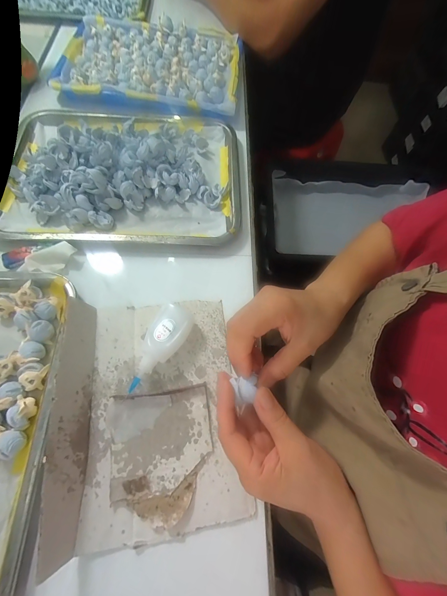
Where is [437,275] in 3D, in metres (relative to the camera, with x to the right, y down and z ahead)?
(0.175, -0.018, 0.215)

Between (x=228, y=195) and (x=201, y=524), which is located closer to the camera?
(x=201, y=524)

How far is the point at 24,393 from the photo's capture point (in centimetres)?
27.3

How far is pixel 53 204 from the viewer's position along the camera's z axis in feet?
1.195

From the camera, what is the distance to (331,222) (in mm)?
829

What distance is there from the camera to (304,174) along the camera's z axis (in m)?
0.808

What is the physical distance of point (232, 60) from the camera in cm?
52.8

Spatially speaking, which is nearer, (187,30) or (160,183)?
(160,183)

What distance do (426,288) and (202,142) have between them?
0.396m

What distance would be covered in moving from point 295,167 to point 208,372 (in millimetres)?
714

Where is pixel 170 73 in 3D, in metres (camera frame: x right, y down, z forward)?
(-0.099, -0.421, 0.492)

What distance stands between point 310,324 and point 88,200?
33.3 centimetres

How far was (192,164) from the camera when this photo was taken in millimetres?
403

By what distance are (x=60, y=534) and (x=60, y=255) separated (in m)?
0.289

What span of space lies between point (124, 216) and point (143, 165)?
0.081 m

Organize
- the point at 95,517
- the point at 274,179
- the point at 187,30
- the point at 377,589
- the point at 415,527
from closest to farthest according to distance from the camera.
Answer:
the point at 415,527, the point at 377,589, the point at 95,517, the point at 187,30, the point at 274,179

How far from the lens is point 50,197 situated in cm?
36.3

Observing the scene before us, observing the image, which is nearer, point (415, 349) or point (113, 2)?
point (415, 349)

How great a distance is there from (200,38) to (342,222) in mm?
588

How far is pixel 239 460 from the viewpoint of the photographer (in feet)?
0.661

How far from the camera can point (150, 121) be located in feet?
1.503

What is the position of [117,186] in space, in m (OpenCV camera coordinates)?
(-0.152, -0.160, 0.375)

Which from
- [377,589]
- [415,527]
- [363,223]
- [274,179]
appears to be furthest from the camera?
[363,223]
